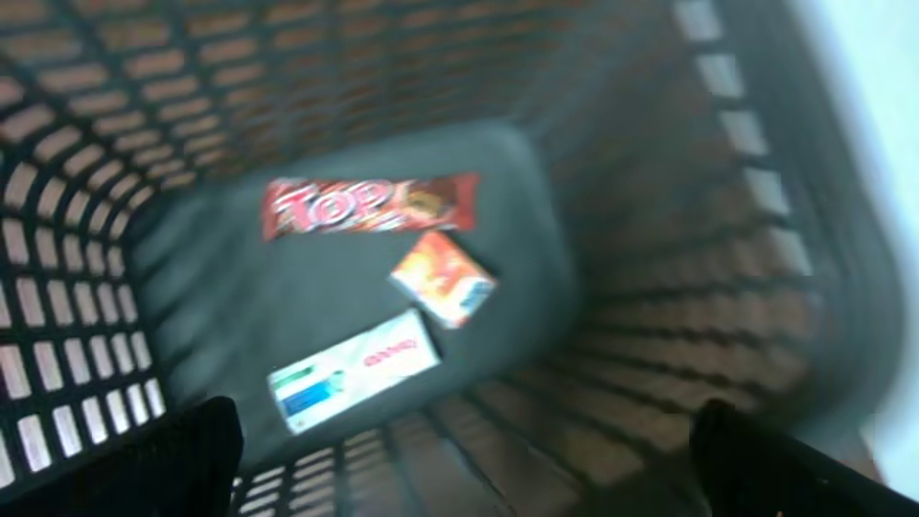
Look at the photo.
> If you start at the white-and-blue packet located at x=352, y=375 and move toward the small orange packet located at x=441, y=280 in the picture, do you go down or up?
up
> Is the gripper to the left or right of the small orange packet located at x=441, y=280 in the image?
right
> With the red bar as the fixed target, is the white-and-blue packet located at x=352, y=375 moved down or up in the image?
up
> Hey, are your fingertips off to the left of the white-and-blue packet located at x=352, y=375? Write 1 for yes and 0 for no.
0
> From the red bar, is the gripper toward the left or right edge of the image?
right
